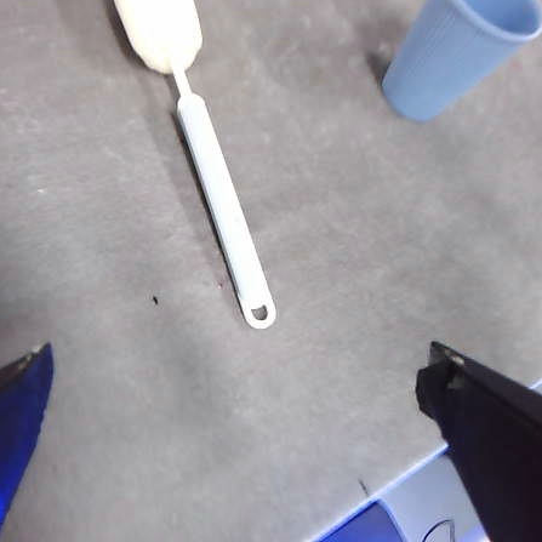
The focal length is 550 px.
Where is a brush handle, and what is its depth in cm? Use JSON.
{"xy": [254, 296], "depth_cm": 33.7}
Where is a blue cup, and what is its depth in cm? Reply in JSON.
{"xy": [465, 29], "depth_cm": 37.3}
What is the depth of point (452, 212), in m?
0.43
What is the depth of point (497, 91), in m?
0.51
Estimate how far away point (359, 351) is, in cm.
34.8
